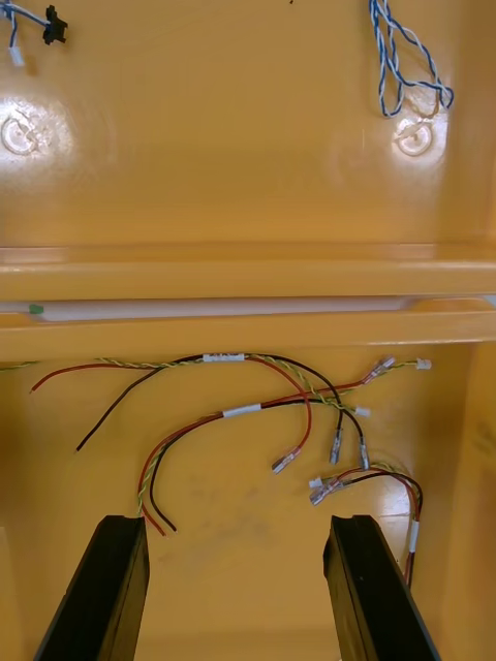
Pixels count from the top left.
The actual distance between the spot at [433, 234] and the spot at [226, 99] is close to 13.3 cm.
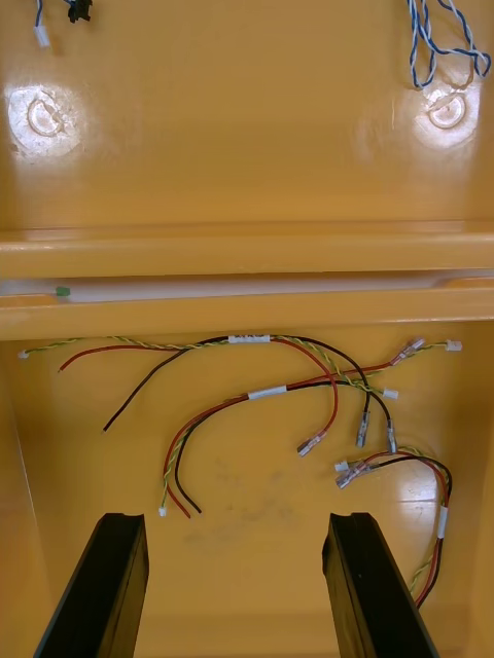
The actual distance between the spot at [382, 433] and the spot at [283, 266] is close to 14.5 cm.
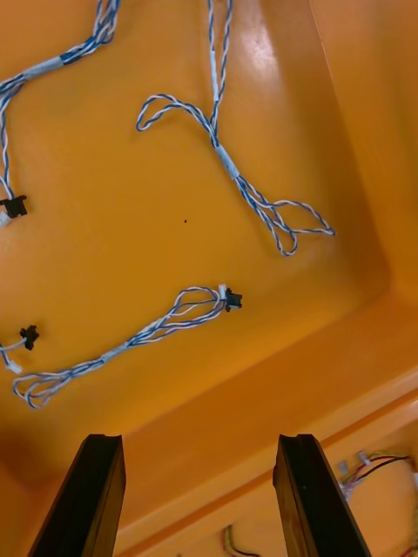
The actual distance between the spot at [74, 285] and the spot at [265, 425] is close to 14.0 cm.
